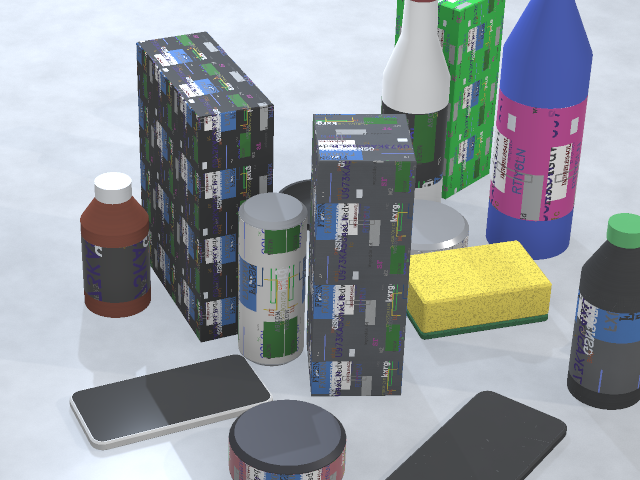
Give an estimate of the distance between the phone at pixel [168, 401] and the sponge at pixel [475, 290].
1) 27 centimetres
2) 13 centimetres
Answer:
1
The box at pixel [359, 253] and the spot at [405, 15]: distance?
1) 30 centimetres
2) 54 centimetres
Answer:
1
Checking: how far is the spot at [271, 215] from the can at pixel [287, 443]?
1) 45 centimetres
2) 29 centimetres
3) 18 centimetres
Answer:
3
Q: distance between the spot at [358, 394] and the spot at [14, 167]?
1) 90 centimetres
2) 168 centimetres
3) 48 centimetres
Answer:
3
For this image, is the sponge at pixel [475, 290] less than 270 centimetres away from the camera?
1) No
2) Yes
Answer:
2
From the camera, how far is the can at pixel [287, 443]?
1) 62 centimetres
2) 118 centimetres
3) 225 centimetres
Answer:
2
